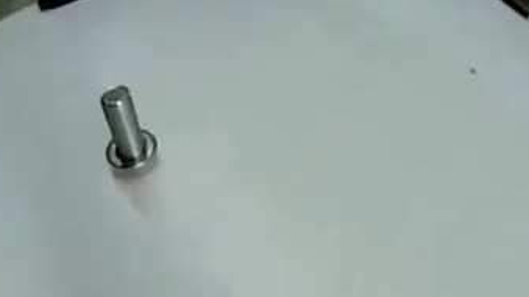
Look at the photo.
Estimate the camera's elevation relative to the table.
The camera is 195 mm above the table.
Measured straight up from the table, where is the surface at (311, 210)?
The surface at (311, 210) is 0 mm above the table.
